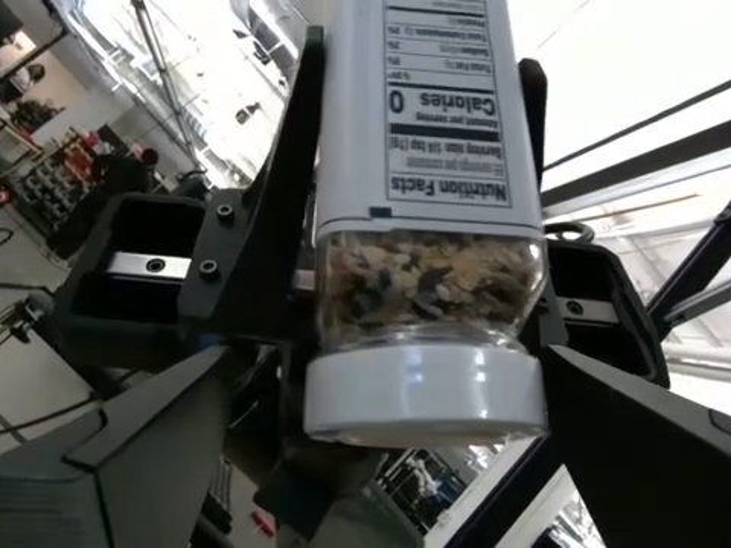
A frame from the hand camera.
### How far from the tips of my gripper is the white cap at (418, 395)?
30 mm

